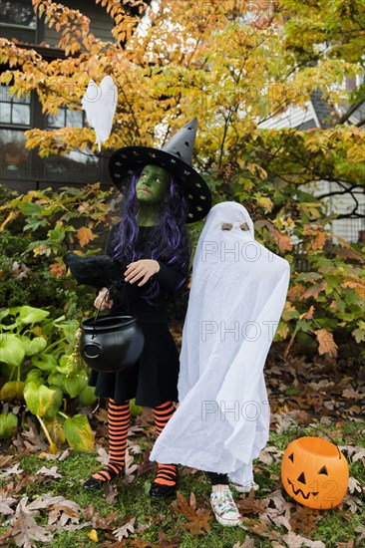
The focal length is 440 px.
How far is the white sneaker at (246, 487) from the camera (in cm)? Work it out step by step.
Opposite edges: (231, 486), (258, 485)
Real size across the view ≈ 15.1 cm
Size in pixels = √((258 - 231)² + (486 - 485)²) = 27 px
Depth = focal length · real size / size in pixels = 440 · 15.1 / 27 = 246.1 cm
